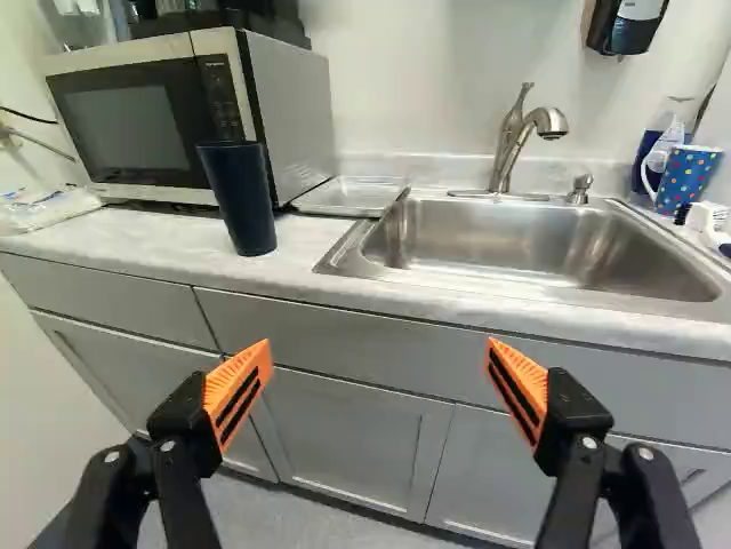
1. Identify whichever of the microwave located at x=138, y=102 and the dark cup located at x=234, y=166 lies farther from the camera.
microwave
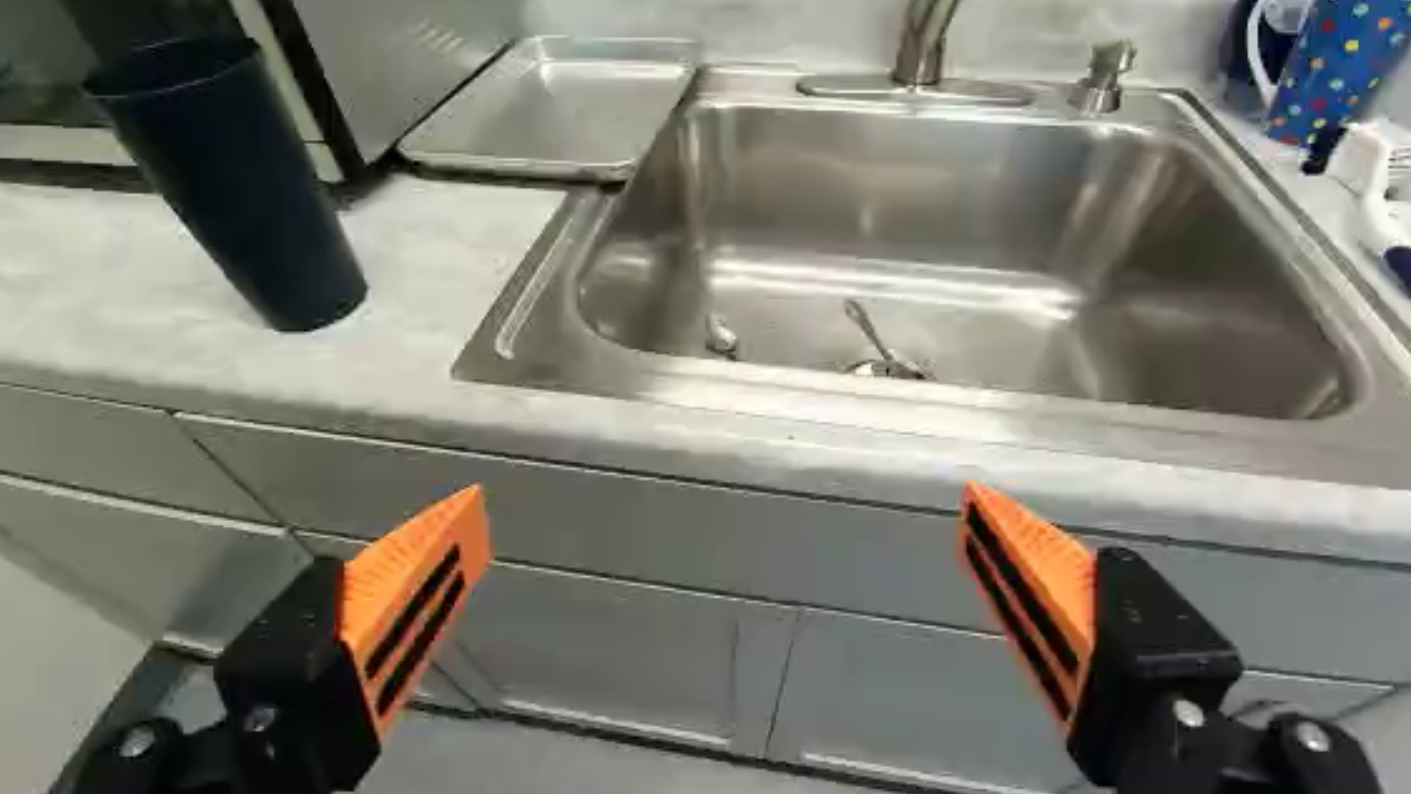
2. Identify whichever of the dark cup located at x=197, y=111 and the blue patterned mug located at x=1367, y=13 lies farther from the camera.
blue patterned mug
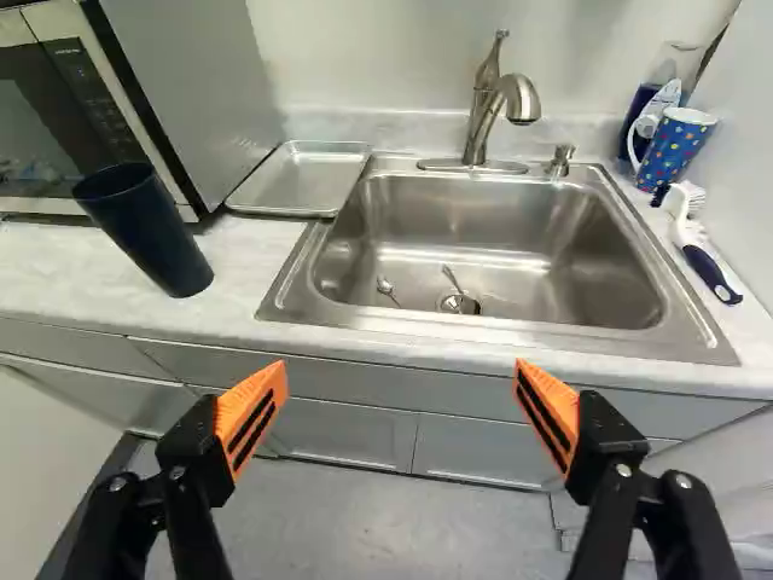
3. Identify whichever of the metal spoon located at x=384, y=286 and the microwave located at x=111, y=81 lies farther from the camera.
metal spoon
